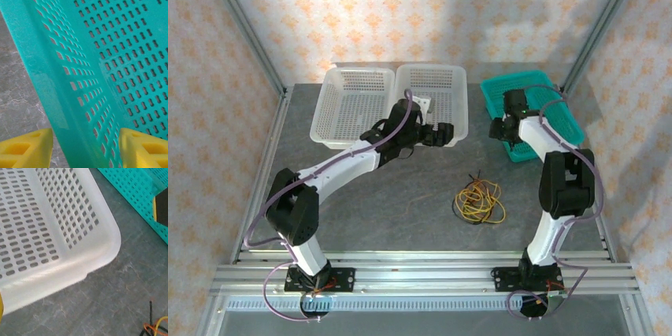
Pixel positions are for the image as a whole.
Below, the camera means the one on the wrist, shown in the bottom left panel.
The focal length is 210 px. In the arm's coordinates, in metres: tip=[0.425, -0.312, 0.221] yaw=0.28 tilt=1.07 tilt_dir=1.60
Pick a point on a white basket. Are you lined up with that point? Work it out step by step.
White basket: pixel (90, 237)
Going straight down, the gripper lands at: (33, 332)
Error right in the image ≈ 0.042 m
Error up in the image ≈ 0.103 m
Image right, in the arm's axes = (cos(yaw), sin(yaw)) = (cos(0.28), sin(0.28)) = (0.961, 0.276)
Image up, in the arm's axes = (-sin(yaw), cos(yaw)) = (-0.276, 0.961)
Move = error right × image right + error up × image up = 0.042 × (0.961, 0.276) + 0.103 × (-0.276, 0.961) = (0.012, 0.111) m
Target = tip + move = (0.425, -0.312) + (0.012, 0.111) = (0.437, -0.201) m
Length of the move = √(0.012² + 0.111²) = 0.112 m
Lined up (within 0.02 m)? 0.112 ≥ 0.02, so no
